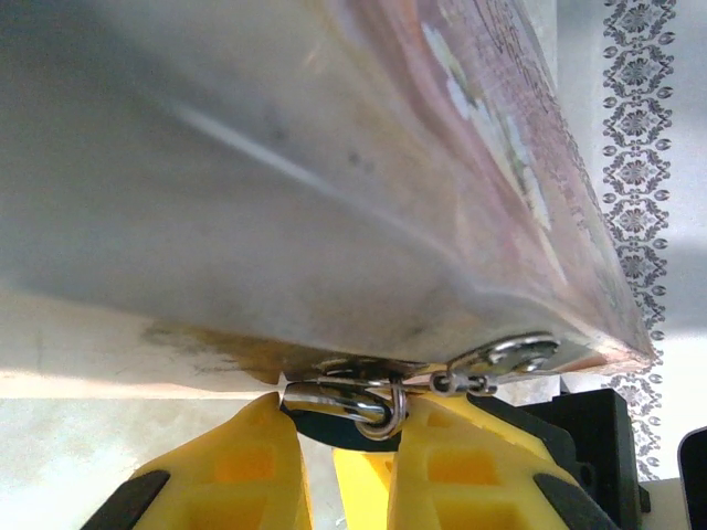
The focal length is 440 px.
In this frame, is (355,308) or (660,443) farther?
(660,443)

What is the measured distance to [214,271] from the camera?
0.172 feet

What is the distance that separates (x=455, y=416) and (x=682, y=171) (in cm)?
58.3

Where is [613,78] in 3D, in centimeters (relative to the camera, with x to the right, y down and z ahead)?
(33.2, -23.5, 53.2)

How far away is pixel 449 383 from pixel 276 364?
39 millimetres

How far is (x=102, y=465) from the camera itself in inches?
5.78

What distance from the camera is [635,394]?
57.9cm

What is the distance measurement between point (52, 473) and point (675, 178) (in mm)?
637

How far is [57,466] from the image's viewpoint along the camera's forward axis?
0.137 m

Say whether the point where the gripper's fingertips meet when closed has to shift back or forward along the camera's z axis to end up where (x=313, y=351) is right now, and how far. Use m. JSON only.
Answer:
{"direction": "back", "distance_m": 0.023}

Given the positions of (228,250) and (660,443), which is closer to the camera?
(228,250)

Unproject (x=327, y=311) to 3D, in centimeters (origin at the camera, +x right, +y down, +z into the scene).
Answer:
(-0.3, 0.6, 6.4)

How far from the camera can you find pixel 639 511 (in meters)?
0.142

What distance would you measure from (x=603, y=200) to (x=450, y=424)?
59.0 centimetres

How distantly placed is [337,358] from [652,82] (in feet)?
2.010

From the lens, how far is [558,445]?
0.439ft

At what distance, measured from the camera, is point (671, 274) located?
0.531 metres

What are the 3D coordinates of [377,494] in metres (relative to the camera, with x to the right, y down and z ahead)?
(0.008, 0.060, 0.114)

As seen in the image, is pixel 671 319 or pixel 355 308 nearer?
pixel 355 308

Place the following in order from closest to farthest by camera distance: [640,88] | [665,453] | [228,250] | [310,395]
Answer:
[228,250]
[310,395]
[640,88]
[665,453]

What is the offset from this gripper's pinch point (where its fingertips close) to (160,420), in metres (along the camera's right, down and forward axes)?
(-0.070, 0.023, 0.068)

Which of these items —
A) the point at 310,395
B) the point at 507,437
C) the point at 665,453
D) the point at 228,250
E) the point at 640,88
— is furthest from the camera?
the point at 665,453

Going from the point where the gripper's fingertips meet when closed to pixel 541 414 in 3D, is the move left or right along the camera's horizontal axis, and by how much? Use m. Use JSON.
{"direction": "right", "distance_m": 0.076}

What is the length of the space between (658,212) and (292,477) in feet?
2.019

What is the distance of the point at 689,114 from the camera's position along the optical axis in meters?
0.493

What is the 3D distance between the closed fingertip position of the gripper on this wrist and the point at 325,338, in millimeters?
35

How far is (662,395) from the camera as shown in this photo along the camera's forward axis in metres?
0.560
